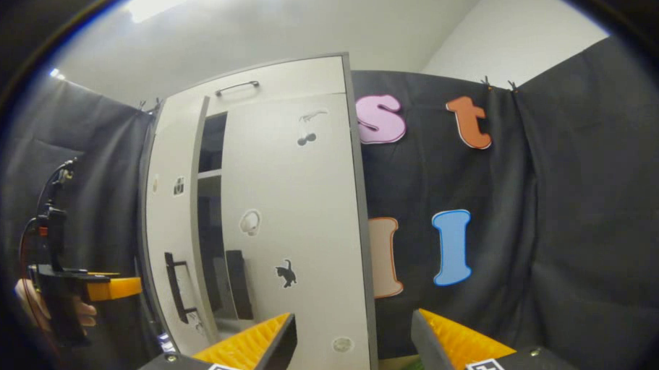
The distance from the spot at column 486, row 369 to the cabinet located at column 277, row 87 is 58.0 cm.
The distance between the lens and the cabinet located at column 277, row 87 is 48.3 cm.
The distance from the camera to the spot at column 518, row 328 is 60.2 cm.
